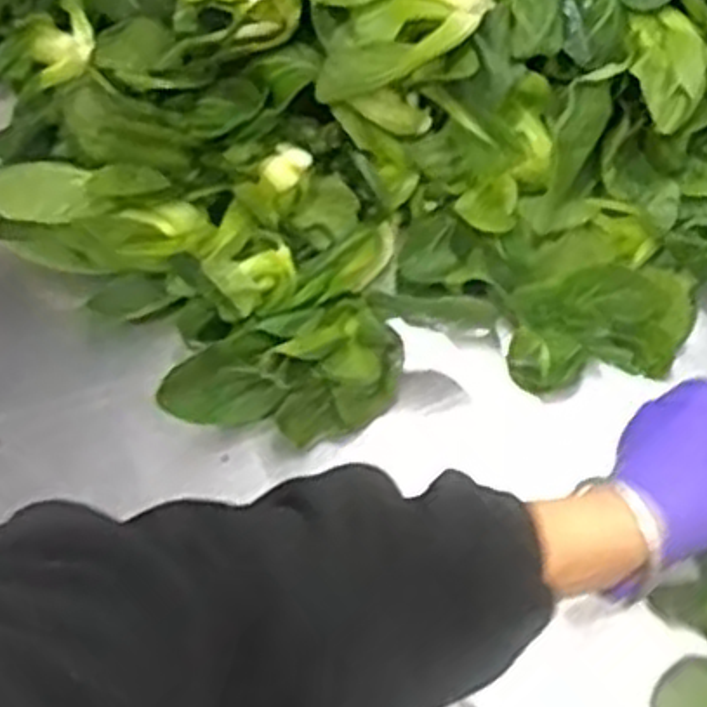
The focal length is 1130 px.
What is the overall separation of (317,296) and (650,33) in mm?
247

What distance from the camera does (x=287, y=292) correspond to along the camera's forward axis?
0.637 metres

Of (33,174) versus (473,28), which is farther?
(33,174)

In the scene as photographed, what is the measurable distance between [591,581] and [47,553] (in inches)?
9.80

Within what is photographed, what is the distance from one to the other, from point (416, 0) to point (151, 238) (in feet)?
0.652

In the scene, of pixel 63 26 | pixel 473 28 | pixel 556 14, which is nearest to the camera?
pixel 473 28

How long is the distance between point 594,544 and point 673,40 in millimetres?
324

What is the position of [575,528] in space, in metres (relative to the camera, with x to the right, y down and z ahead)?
(0.100, 0.079, 0.498)

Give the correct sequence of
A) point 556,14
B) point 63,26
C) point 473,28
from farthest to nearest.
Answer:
point 63,26
point 556,14
point 473,28

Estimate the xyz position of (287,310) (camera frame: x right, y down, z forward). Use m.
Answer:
(-0.036, -0.024, 0.630)

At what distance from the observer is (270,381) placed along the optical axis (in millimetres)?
637

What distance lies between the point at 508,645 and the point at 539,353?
0.205 meters

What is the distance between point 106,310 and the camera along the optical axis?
68.8 cm

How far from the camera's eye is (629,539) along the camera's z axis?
502 mm

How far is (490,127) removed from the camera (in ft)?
1.983

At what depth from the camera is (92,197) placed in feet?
2.089

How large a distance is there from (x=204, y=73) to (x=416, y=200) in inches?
5.58

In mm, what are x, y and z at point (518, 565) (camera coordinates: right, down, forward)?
(70, 90, 472)

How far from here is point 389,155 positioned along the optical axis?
65.6cm

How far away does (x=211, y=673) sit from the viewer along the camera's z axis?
14.72 inches

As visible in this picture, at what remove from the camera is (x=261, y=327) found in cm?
61.1

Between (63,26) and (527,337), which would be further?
(63,26)
